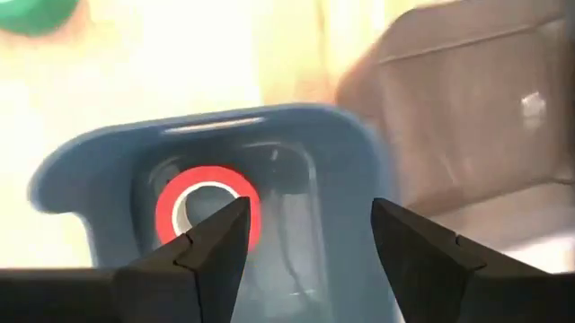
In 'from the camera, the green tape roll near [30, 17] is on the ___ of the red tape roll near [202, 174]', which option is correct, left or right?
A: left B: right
A
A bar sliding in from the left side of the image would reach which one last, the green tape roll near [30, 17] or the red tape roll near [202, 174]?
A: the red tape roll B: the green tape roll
A
